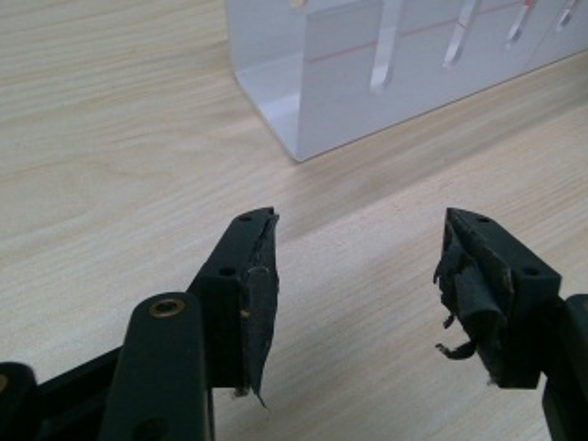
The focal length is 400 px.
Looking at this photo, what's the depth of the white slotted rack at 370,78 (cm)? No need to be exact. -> 15 cm.
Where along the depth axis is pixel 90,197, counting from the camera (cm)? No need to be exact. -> 16 cm.
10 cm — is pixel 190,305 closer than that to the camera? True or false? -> True.
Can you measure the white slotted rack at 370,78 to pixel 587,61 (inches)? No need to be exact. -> 7 in.
